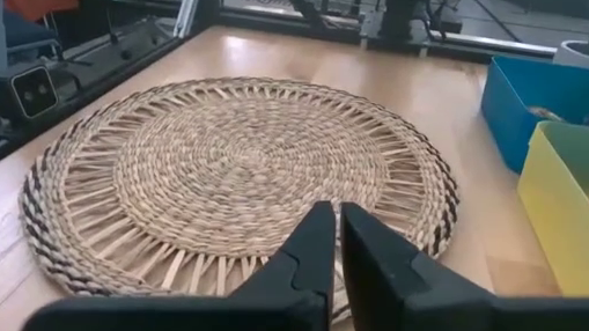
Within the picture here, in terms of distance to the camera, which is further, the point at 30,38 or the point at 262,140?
the point at 30,38

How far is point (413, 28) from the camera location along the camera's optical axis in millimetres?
684

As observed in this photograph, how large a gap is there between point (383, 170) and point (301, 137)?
9.6cm

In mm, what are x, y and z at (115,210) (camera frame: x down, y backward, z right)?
(35, -290, -139)

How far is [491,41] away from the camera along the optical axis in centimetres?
72.2

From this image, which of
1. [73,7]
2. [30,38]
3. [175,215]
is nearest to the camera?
[175,215]

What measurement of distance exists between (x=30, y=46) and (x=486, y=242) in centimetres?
210.9

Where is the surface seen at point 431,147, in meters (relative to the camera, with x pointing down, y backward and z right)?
(-0.019, -0.395, 0.147)

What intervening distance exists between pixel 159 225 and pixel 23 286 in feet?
0.287

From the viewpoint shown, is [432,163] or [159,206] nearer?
[159,206]

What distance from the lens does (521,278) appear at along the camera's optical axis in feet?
0.877

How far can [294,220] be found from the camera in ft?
0.966

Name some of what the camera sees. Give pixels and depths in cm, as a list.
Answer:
- woven mat (233, 175): 33.9 cm

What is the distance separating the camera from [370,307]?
0.075 meters

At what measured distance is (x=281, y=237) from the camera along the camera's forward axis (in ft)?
0.909

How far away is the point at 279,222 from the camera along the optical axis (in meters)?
0.291

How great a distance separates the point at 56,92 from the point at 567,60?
0.665 metres

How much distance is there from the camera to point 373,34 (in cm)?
68.2
